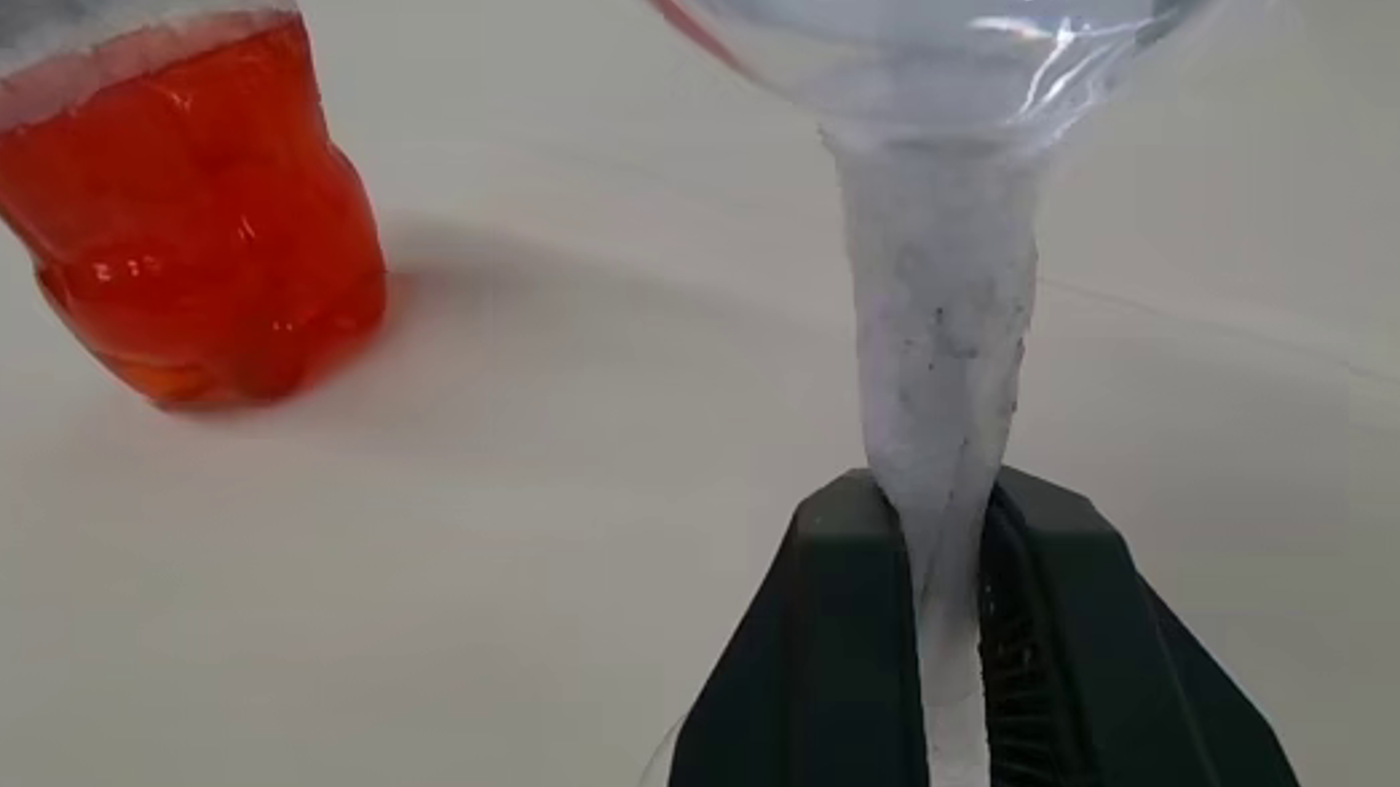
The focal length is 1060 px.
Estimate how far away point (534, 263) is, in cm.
24.9
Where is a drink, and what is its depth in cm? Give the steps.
Pixel: (172, 180)
Edge pixels: (117, 42), (248, 402)
Size in pixels = √((248 − 117)² + (402 − 42)²) = 383 px
Actual size ≈ 7.2 cm
Distance = focal length × actual size ÷ size in pixels = 1060 × 7.2 ÷ 383 = 19.9 cm
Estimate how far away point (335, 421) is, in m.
0.213
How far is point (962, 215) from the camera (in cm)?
8.4
